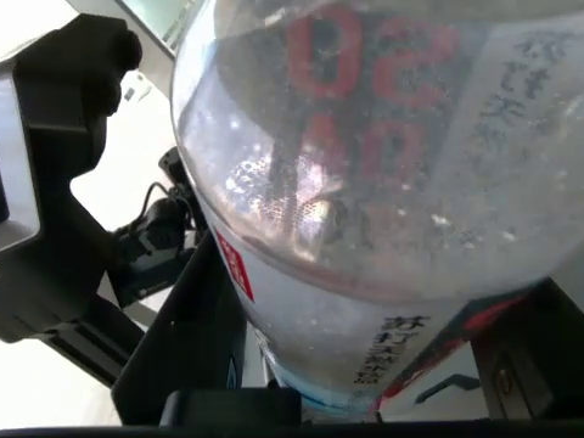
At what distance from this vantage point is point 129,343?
0.967 ft

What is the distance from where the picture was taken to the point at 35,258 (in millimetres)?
222

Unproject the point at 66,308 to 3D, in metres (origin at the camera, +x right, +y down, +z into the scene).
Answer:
(-0.140, 0.056, 0.252)

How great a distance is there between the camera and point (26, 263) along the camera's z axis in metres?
0.222

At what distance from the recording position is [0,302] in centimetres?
23.6

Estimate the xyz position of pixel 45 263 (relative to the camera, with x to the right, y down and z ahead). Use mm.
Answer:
(-138, 25, 227)

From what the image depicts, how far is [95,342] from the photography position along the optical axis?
283 mm

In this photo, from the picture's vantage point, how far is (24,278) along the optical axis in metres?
0.229

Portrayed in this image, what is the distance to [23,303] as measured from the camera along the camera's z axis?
241mm

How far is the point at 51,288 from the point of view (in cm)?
23.9

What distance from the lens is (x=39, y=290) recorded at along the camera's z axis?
23.7cm

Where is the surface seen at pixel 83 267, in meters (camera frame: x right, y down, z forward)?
(-0.129, 0.030, 0.250)
